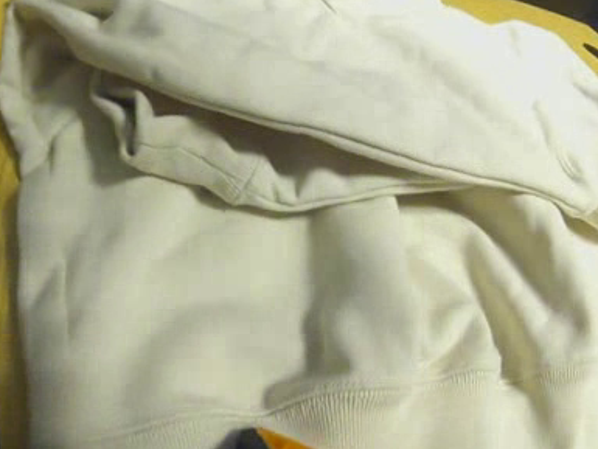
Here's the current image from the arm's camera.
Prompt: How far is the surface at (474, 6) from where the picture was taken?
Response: 533 mm

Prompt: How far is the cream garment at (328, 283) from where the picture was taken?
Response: 189 mm

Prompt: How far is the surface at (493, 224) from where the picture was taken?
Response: 233 mm

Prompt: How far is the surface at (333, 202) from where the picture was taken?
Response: 209 mm

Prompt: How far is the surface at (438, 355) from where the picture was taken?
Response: 178 mm

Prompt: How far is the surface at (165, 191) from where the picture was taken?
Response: 199 mm

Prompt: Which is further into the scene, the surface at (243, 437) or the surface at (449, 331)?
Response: the surface at (449, 331)

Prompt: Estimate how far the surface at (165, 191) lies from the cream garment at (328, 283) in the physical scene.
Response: 78 mm

